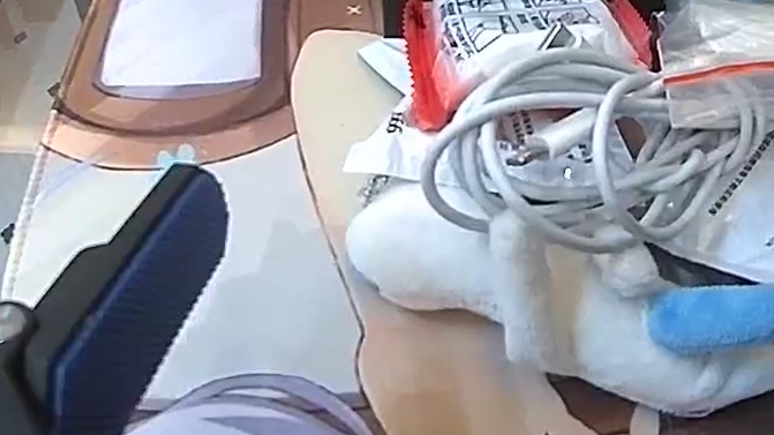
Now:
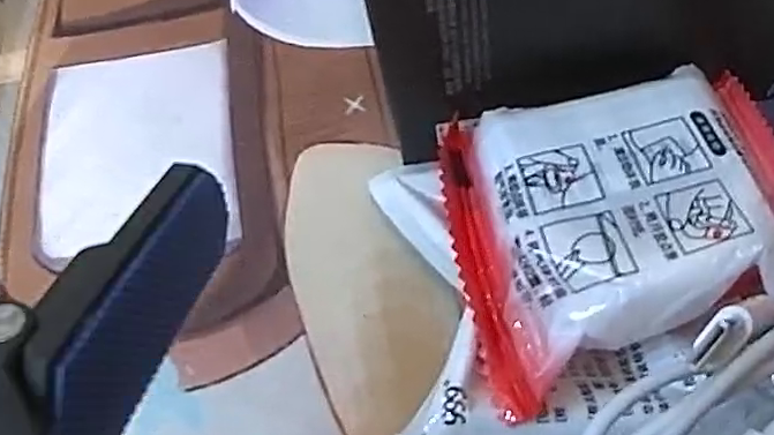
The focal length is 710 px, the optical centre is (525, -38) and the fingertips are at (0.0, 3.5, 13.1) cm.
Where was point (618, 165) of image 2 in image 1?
out of view
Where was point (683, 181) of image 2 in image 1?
[559, 7]
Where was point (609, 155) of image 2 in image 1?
out of view
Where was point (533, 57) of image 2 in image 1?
out of view
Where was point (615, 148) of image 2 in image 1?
out of view
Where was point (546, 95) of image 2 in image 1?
out of view
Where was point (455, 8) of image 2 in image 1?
out of view
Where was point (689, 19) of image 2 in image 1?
out of view
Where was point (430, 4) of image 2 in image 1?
out of view
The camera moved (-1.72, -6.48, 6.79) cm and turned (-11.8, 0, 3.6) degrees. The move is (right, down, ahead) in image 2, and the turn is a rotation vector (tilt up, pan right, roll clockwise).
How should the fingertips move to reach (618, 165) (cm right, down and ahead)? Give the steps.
In image 1: out of view, so can't triangulate
Depth by eye ~ 12.2 cm
Right of the camera ~ 1.7 cm
Down from the camera ~ 3.6 cm
Offset = (right, down, depth) - fingertips = (1.7, 3.6, 12.2) - (0.0, 3.5, 13.1) = (1.7, 0.1, -0.9) cm
Would closing now pinch that exact spot? yes
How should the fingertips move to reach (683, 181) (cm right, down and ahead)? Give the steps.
In image 1: (559, 7)
Lens distortion: small
Without the rotation = (559, 7) rotated by (11.8, 0, -3.6) degrees = (557, -142)
Parallax in y = -142 - 181 = -323 px
Pixels from centre = -142 - (-38) = -104 px
Depth = (focal length * move down - pixels from centre * move ahead) / parallax = (710 * (-6.48) - (-104) * 6.79) / (-323) = (-4600.8 - (-706.16)) / (-323) = -3894.64 / (-323) = 12.1 cm
Right of the camera ~ 2.8 cm
Down from the camera ~ 3.9 cm
Offset = (right, down, depth) - fingertips = (2.8, 3.9, 12.1) - (0.0, 3.5, 13.1) = (2.8, 0.4, -1.0) cm
Would closing now pinch that exact spot? maybe
